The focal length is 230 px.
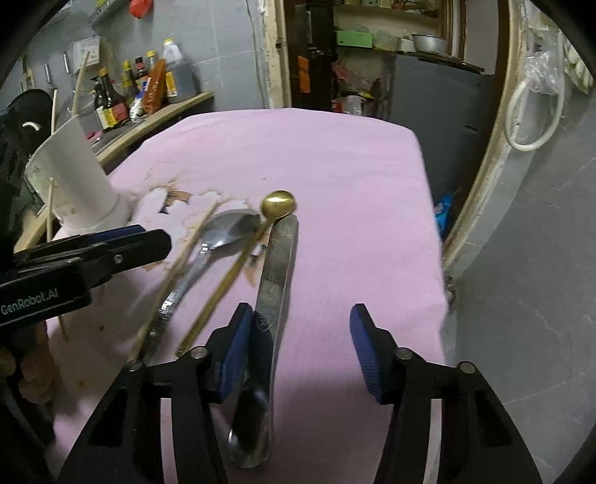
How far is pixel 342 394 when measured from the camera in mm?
94

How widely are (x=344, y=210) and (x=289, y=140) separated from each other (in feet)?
0.467

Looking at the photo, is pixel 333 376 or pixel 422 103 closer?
pixel 333 376

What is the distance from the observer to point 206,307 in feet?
0.411

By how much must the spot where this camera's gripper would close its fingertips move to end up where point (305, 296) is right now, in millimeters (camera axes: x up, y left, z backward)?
(10, -2, -3)

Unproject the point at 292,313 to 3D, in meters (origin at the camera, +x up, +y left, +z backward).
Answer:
(-0.035, 0.004, -0.125)

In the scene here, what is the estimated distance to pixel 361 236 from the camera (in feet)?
0.529

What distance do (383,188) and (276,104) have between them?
599mm

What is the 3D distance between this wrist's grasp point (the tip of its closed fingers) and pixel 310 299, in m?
0.010

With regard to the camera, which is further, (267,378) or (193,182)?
(193,182)

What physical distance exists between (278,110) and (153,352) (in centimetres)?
38.7

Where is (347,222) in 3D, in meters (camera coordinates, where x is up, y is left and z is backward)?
(0.022, -0.036, -0.171)

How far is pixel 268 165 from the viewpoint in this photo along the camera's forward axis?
0.227m

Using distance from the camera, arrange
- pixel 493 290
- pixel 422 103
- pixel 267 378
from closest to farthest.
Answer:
pixel 267 378
pixel 493 290
pixel 422 103

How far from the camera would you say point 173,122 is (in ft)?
1.739

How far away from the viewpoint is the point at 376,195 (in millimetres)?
191

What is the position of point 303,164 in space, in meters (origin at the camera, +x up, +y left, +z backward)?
(0.091, -0.004, -0.227)

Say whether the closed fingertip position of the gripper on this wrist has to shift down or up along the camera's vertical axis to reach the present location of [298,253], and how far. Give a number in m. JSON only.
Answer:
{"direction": "up", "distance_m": 0.035}

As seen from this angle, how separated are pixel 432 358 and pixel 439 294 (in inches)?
1.81

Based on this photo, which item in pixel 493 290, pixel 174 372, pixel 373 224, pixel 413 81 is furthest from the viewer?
pixel 413 81

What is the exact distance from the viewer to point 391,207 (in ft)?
0.595

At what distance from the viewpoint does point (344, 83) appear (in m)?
1.324

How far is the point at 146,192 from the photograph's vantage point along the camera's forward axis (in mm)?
214

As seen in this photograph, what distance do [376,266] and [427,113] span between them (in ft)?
3.200

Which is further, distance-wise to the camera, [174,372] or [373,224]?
[373,224]

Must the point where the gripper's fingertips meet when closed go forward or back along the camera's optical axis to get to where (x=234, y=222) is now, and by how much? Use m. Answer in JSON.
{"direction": "forward", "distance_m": 0.043}

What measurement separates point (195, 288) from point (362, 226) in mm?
126
